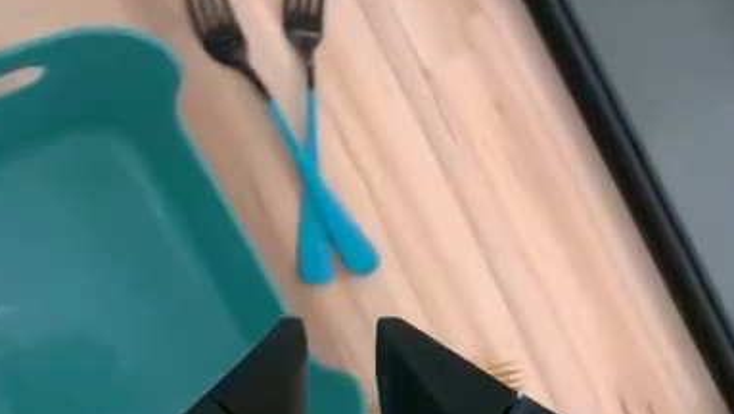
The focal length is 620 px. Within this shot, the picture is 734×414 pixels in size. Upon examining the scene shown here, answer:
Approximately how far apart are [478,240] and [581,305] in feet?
0.288

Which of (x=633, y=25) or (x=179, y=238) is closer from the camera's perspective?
(x=179, y=238)

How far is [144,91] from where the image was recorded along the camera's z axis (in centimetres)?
27.4

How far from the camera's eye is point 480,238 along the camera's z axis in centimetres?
40.0

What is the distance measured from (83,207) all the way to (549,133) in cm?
31.1

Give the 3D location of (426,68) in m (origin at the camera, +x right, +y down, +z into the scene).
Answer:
(0.037, -0.089, 0.412)

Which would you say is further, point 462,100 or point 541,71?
point 541,71

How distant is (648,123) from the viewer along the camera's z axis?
1.815 metres

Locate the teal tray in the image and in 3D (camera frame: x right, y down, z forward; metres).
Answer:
[8, 269], at (-0.164, 0.028, 0.265)

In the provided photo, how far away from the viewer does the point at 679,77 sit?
1922 mm

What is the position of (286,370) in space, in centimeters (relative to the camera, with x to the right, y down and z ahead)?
(-1.1, 2.1, 8.0)

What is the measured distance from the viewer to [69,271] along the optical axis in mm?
277

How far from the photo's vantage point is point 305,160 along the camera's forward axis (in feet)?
1.148

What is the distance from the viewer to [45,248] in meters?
0.275

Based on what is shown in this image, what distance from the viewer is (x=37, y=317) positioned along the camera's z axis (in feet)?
0.872

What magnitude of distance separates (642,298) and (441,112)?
7.62 inches

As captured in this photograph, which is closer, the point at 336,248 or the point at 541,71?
the point at 336,248

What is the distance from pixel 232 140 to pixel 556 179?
0.227m
